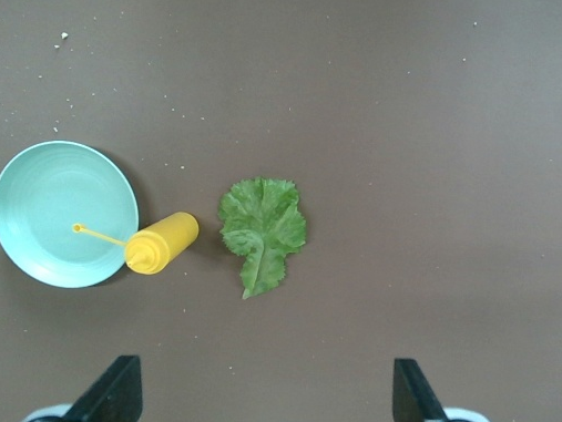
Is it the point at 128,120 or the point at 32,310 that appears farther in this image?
the point at 32,310

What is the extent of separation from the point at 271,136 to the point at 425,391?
0.481m

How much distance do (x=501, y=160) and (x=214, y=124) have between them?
0.386 metres

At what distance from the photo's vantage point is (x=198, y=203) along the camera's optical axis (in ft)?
1.946

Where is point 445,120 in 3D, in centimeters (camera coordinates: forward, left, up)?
(55.5, -21.6, 12.0)

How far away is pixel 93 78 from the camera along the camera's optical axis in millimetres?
578

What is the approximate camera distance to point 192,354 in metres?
0.625

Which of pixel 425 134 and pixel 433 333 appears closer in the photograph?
pixel 425 134

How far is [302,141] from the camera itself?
57.2 cm

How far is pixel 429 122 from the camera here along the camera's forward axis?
1.827ft

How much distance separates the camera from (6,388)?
652mm

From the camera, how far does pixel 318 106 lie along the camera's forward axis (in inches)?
22.21

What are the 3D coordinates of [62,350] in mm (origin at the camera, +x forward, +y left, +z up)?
(638, 319, -205)

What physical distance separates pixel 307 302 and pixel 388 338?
0.126 metres

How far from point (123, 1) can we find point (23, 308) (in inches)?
17.76

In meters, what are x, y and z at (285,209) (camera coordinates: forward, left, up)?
(0.576, -0.007, 0.001)

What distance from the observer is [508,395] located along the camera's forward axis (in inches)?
23.71

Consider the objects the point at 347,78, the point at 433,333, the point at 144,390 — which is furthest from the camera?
the point at 144,390

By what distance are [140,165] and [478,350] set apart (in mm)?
540

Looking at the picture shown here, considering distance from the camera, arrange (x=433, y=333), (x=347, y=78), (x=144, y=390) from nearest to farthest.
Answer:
(x=347, y=78), (x=433, y=333), (x=144, y=390)

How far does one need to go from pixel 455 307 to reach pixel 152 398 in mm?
459

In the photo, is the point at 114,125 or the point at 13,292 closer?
the point at 114,125

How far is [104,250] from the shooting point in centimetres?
60.4
